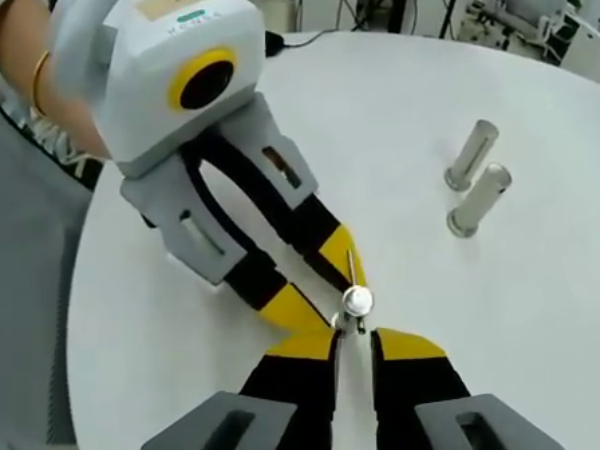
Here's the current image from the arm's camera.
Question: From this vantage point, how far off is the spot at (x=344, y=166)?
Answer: 9.0 inches.

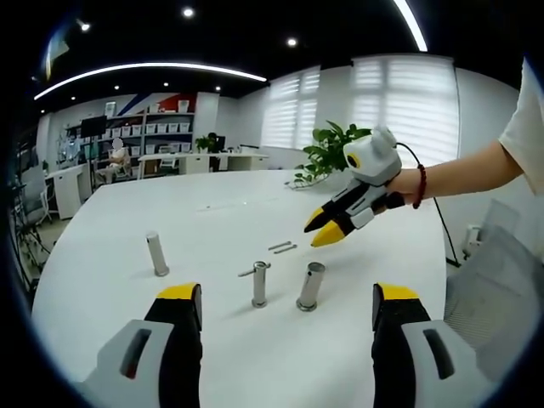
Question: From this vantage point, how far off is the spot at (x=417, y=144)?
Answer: 68.1 inches.

